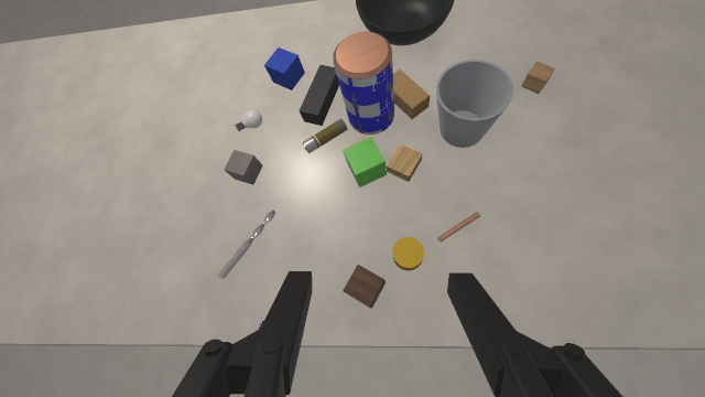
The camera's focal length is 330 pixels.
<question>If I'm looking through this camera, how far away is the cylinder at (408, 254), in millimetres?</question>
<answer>374 millimetres or so.</answer>
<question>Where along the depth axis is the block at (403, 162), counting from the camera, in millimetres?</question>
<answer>It's about 421 millimetres away.</answer>
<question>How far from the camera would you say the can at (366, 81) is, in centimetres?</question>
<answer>Depth: 35.6 centimetres.</answer>
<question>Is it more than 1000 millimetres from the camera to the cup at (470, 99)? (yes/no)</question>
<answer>no</answer>
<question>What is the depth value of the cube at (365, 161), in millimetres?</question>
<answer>It's roughly 404 millimetres from the lens.</answer>
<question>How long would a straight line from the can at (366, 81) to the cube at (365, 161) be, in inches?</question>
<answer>My estimate is 3.7 inches.</answer>
